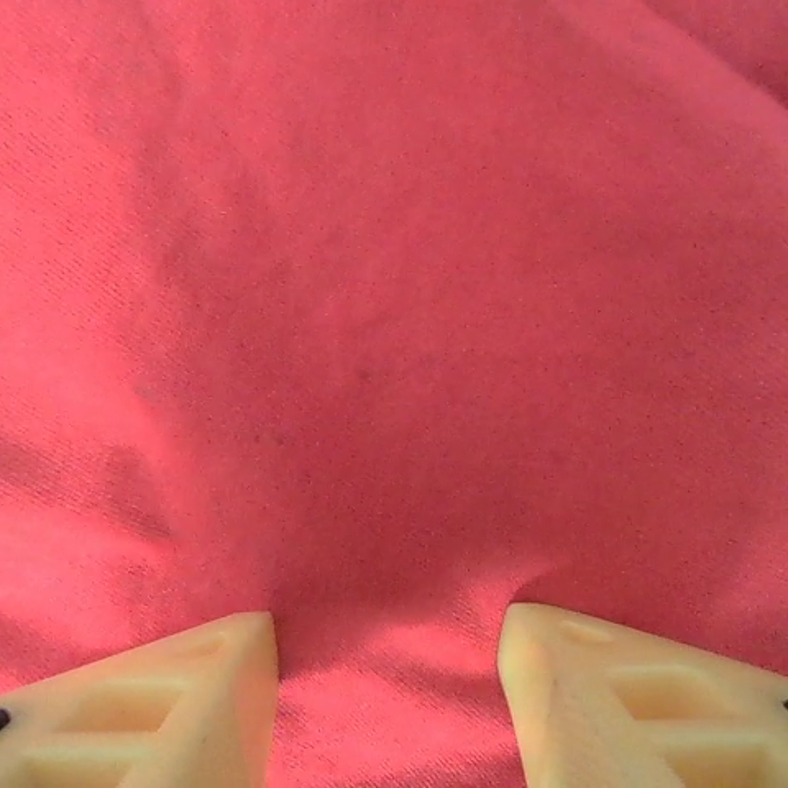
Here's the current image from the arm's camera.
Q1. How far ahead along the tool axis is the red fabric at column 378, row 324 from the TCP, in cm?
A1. 0.7 cm

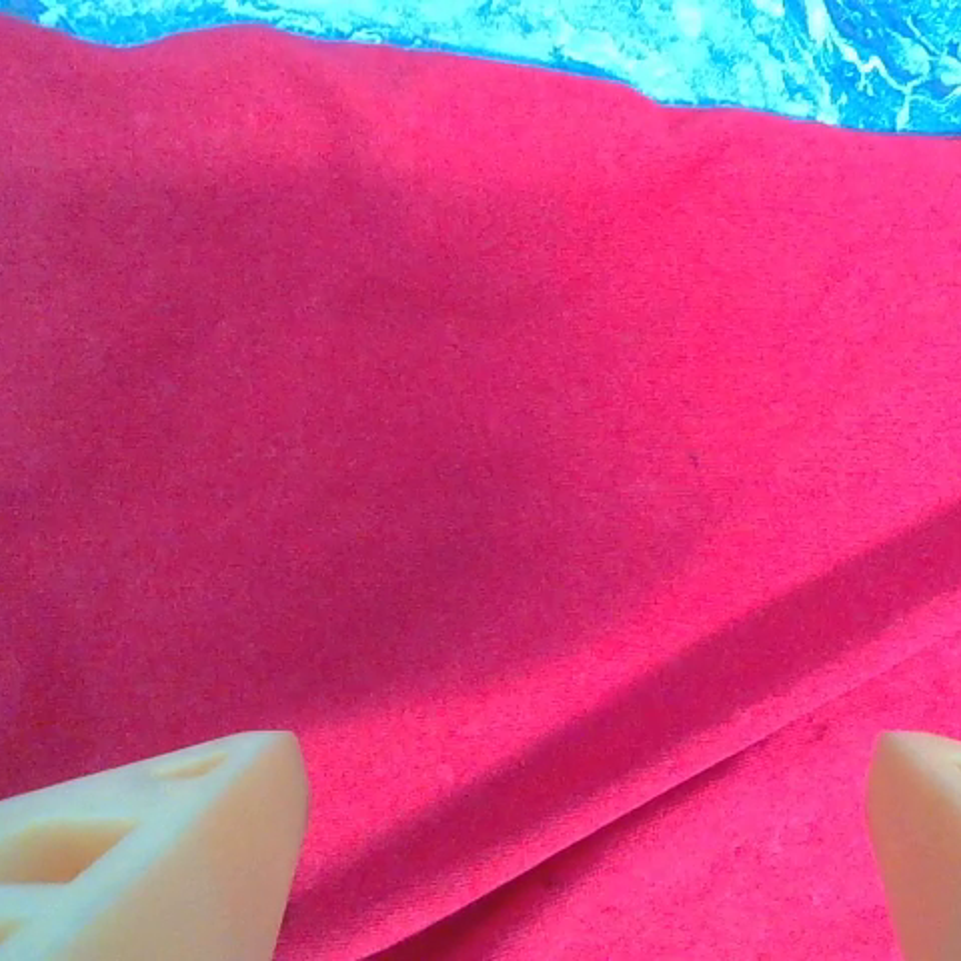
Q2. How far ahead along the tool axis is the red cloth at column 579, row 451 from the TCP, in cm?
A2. 6.0 cm

